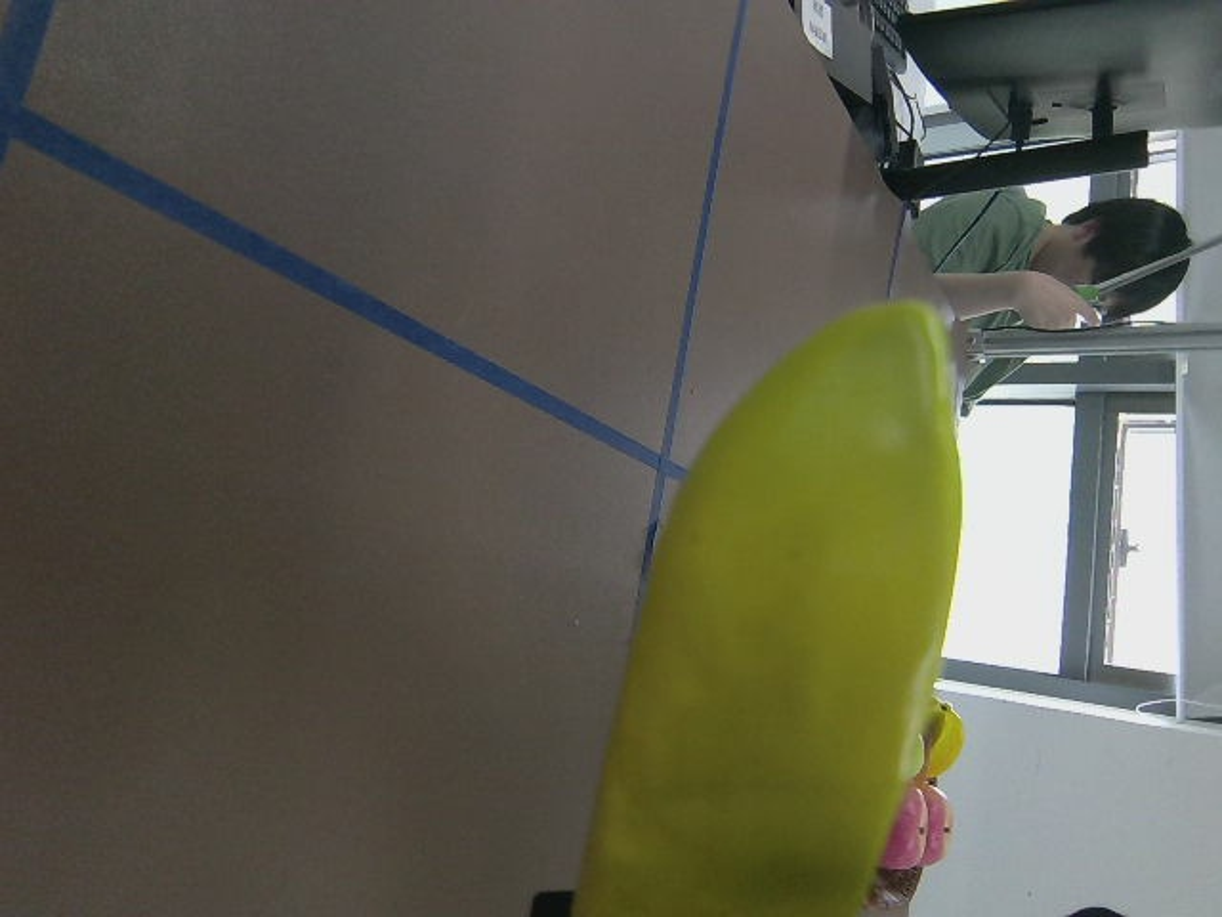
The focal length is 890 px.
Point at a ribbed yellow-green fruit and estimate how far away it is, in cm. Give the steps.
Location: (787, 648)
Endpoints: (649, 586), (939, 655)
Size in pixels = √((939 - 649)² + (655 - 586)²) = 298 px
Physical size ≈ 3.9 cm
Distance = focal length × physical size / size in pixels = 890 × 3.9 / 298 = 11.6 cm
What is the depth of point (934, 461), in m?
0.116
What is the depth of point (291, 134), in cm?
32.7
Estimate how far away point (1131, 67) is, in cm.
88.4
